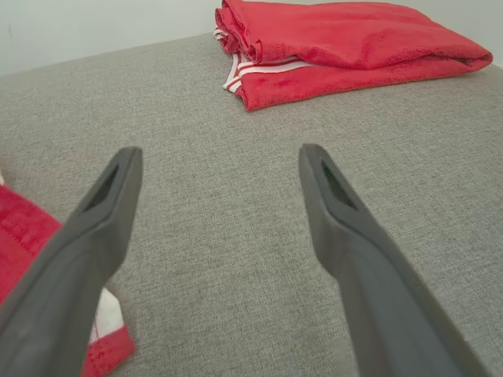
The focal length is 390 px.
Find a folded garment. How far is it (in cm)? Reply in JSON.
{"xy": [347, 40], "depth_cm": 32.5}
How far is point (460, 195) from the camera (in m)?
0.214
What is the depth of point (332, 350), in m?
0.160
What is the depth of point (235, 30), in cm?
35.8
